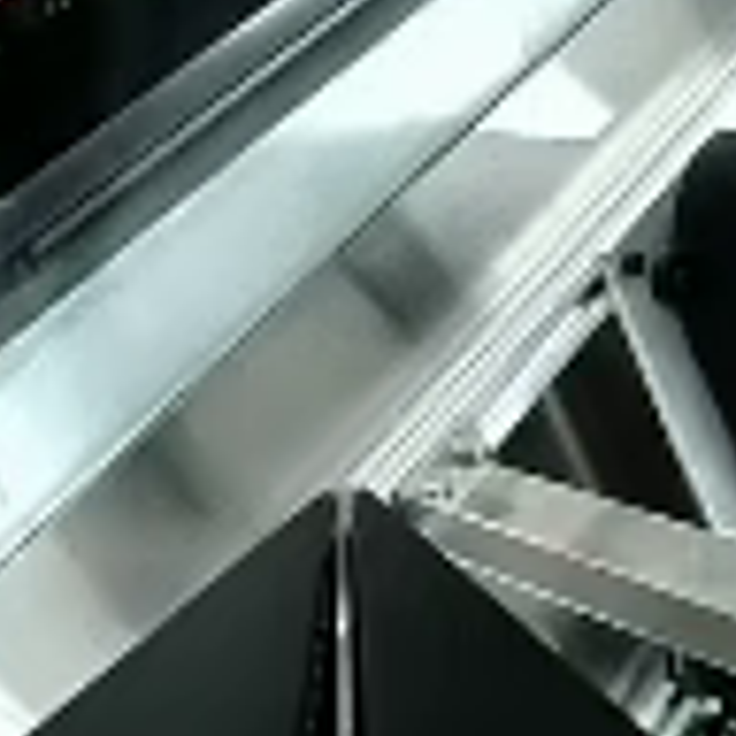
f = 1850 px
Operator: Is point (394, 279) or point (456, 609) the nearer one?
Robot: point (456, 609)
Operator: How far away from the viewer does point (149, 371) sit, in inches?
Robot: 18.5
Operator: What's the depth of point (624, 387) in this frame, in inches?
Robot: 23.5
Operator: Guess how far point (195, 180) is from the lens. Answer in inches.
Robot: 19.6
